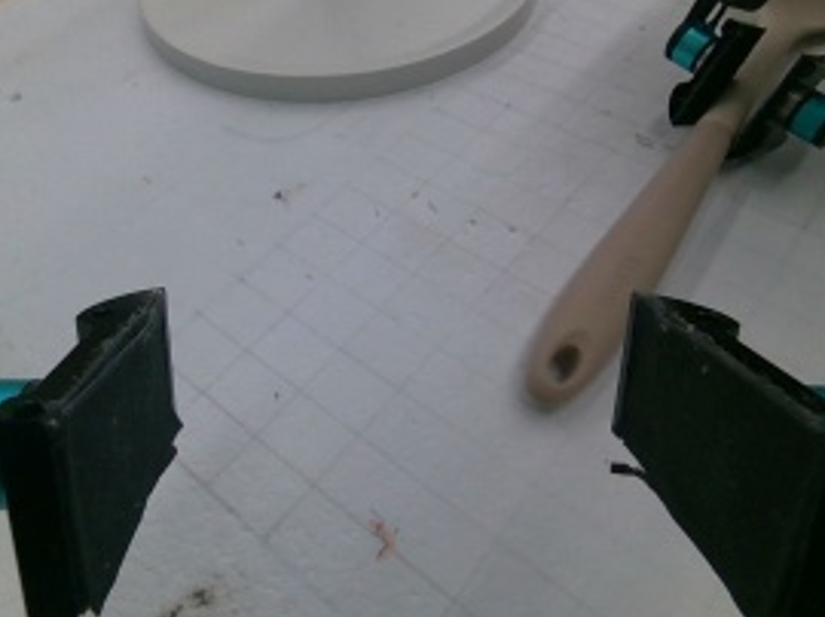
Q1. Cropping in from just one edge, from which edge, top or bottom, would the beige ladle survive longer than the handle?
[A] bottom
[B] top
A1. [A] bottom

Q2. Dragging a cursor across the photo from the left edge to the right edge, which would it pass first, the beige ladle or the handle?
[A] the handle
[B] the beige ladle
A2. [A] the handle

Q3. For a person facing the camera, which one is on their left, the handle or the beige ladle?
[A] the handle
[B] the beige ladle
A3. [B] the beige ladle

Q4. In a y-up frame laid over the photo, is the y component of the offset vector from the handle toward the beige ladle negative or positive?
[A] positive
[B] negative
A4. [A] positive

